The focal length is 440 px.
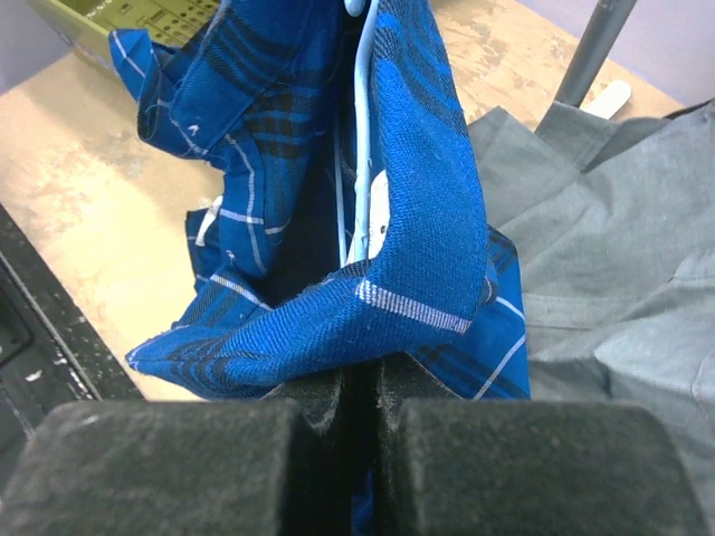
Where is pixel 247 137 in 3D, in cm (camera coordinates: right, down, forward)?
(-5.2, -6.0, 19.4)

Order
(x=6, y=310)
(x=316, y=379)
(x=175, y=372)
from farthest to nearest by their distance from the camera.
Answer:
(x=6, y=310)
(x=175, y=372)
(x=316, y=379)

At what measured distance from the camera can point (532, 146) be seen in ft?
1.37

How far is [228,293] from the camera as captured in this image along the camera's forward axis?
229 mm

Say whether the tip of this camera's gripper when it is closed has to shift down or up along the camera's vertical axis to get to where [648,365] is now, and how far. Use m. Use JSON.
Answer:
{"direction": "down", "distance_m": 0.037}

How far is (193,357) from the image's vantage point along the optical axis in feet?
0.38

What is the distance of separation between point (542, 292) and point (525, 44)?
398mm

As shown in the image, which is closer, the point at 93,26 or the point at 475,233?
the point at 475,233

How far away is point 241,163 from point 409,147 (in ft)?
0.46

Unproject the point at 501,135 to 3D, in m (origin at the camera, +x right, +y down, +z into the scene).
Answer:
(0.135, -0.137, 0.432)

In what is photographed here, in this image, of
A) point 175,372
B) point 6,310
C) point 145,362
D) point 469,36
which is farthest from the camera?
point 469,36

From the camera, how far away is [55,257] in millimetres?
503

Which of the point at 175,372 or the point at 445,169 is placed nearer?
the point at 445,169

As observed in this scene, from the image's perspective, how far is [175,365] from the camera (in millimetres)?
124

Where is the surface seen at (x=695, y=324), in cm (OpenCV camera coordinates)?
(21.1, 3.2, 27.6)

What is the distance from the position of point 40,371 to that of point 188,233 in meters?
0.21

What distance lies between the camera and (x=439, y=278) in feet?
0.28

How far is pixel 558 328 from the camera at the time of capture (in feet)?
1.21

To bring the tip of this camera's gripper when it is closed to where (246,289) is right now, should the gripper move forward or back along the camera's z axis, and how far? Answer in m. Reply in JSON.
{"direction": "forward", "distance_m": 0.083}

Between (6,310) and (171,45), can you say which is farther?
(171,45)

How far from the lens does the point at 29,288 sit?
493 millimetres

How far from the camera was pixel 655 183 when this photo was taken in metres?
0.35

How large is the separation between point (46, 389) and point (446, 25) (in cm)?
66.5

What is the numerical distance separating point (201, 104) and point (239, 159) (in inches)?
1.16

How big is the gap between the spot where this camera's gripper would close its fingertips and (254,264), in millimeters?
104

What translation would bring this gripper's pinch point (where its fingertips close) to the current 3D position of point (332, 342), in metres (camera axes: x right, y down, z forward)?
(-0.005, -0.003, -0.067)

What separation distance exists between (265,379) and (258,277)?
154 millimetres
